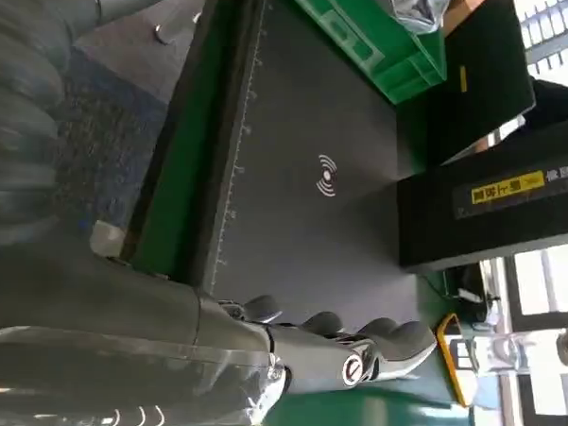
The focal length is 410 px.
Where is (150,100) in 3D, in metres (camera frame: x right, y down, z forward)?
(-0.420, -0.359, 1.355)

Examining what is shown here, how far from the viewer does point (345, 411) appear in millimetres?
535

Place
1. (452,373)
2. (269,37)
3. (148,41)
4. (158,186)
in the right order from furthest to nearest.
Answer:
(148,41), (452,373), (269,37), (158,186)

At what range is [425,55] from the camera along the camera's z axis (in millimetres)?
687

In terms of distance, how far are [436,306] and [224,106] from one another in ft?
1.75

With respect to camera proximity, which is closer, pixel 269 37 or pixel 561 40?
pixel 269 37

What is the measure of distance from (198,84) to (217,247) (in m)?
0.19

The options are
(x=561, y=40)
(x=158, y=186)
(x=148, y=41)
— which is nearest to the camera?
(x=158, y=186)

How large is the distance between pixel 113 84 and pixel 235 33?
2.958 ft

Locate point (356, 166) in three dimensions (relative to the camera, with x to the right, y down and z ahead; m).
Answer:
(0.109, -0.069, 0.598)

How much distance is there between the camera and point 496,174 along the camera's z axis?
542 millimetres

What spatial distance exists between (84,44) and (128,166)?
14.53 inches

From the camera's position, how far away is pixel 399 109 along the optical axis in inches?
32.19

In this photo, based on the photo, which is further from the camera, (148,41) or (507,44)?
(148,41)

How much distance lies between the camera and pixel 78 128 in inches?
45.87

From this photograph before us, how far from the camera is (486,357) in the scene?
77.3cm

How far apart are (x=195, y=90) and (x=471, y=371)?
71.2 cm

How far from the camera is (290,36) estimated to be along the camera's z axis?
0.56m

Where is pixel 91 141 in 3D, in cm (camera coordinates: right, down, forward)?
(-52.4, -19.7, 118.2)

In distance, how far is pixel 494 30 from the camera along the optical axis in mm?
796

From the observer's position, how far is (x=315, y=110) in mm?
557

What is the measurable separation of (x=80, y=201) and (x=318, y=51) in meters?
0.80

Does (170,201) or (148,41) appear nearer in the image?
(170,201)
